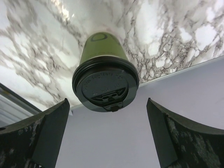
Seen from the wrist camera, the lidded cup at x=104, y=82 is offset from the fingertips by 4 mm to the left.
